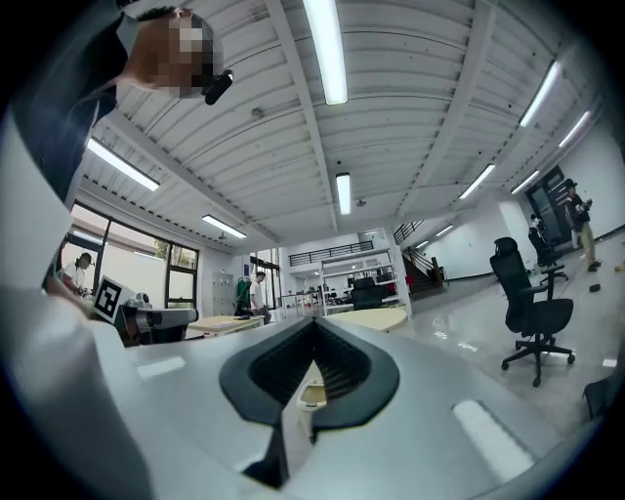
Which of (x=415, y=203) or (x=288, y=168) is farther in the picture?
(x=415, y=203)

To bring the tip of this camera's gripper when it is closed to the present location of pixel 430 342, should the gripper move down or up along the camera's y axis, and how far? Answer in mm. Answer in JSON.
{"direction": "down", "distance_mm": 1327}

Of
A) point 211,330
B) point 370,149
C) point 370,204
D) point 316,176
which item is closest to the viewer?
point 211,330

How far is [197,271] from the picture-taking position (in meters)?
3.693

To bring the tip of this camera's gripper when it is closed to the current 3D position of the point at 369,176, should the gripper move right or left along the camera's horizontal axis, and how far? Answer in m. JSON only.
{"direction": "right", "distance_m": 0.994}

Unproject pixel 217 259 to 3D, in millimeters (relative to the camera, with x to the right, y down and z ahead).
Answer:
(-3196, 383, 4236)

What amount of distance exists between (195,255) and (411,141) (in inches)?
229.16

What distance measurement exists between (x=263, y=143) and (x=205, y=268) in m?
3.891

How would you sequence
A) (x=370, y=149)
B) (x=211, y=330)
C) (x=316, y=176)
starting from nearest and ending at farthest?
1. (x=211, y=330)
2. (x=370, y=149)
3. (x=316, y=176)

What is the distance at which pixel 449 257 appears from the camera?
4258 mm

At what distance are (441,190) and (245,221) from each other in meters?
4.952

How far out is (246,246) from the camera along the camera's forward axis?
15.458 feet

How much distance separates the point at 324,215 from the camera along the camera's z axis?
12.191 ft

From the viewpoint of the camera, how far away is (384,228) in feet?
13.386

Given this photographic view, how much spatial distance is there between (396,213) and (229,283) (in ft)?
18.106

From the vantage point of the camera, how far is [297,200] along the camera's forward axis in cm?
298.3

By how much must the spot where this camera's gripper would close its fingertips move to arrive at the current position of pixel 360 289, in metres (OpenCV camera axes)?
(0.701, 0.605, 2.097)

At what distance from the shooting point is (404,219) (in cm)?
399.9

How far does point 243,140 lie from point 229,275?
12.843 feet

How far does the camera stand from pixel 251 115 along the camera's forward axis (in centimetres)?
123.6

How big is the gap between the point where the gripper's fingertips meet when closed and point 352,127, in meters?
2.194

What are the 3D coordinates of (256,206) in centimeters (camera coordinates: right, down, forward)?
(-126.7, -86.5, 293.2)

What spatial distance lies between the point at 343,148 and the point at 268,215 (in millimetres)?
2211

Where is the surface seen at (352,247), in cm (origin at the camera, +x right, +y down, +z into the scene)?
(135.6, 0.5, 550.6)

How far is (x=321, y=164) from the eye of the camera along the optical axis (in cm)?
193.0

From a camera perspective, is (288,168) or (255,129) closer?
(255,129)

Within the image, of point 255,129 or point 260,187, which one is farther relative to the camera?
point 260,187
